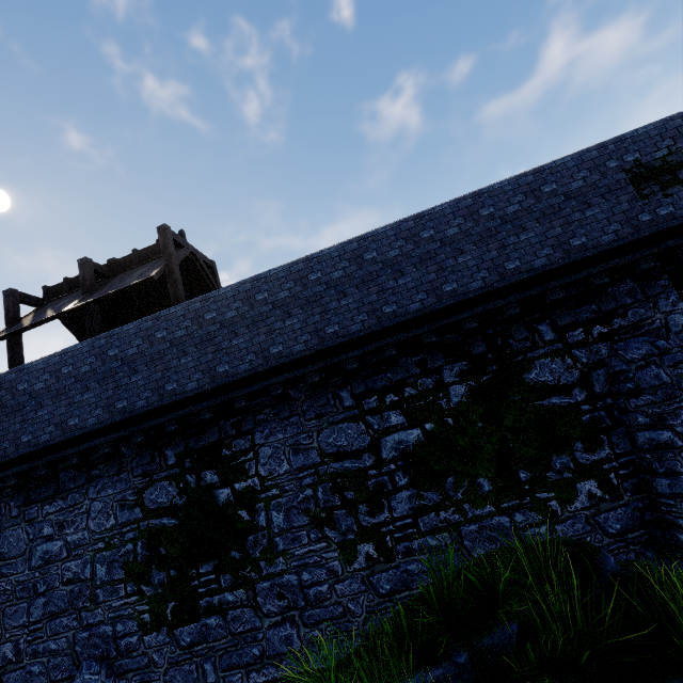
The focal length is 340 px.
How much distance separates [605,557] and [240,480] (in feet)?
24.2

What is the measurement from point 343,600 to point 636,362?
27.1 feet

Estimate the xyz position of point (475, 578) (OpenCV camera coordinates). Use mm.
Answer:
(1774, 3145, 4523)

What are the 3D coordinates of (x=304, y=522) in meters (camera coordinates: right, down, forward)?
(-0.88, 4.34, 8.20)

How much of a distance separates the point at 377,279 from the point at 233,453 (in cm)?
578

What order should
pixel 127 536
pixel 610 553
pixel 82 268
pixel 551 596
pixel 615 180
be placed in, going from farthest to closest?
1. pixel 82 268
2. pixel 127 536
3. pixel 615 180
4. pixel 610 553
5. pixel 551 596

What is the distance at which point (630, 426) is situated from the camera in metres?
7.21

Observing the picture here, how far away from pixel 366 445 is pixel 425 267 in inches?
180

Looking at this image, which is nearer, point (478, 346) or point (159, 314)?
point (478, 346)

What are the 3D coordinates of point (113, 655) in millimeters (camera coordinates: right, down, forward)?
(-5609, 7736, 8406)

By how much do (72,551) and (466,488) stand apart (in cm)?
1037

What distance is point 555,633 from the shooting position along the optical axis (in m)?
3.60

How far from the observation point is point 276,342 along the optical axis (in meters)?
8.66

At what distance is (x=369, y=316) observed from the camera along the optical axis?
329 inches

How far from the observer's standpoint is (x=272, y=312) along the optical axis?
8.84 meters

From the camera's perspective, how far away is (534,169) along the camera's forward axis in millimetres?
8312

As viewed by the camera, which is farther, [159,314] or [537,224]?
[159,314]

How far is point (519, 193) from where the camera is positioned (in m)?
8.27

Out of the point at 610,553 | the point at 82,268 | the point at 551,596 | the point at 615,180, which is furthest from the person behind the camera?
the point at 82,268

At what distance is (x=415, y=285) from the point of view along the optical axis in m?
8.30

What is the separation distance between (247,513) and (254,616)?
223cm

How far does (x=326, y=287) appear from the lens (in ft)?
28.6

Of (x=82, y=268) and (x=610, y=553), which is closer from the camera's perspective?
(x=610, y=553)
